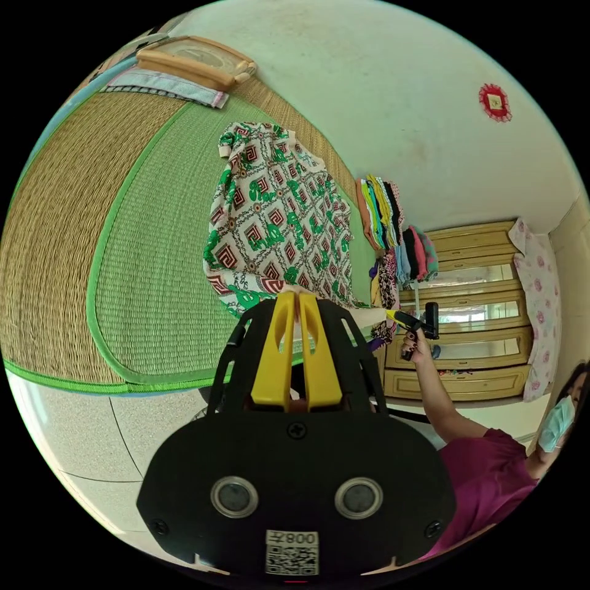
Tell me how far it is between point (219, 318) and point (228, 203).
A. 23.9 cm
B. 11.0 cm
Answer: A
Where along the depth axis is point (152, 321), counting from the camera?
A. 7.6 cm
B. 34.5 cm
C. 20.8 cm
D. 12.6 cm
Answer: C
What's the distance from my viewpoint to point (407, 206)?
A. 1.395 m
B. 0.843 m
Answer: A
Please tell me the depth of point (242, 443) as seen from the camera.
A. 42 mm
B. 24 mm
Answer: A
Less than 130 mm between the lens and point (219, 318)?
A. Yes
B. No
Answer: B
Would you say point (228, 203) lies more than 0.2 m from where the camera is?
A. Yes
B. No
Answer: A
